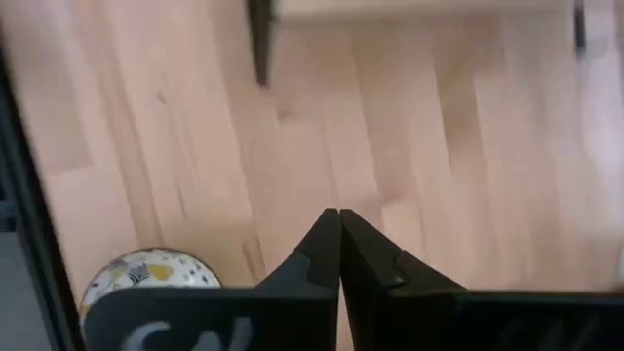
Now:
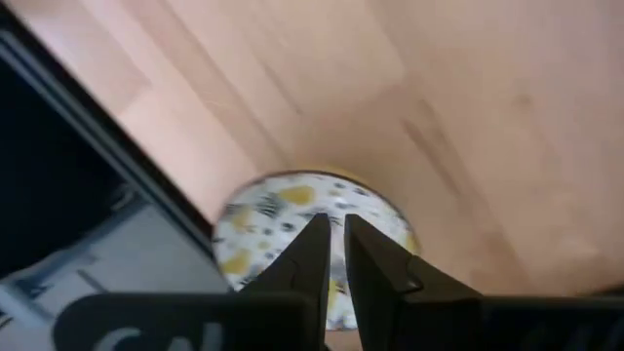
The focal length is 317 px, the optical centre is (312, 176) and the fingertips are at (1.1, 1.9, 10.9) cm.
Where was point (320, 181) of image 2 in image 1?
[180, 265]
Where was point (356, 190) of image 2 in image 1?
[202, 278]
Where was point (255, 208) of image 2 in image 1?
[127, 271]
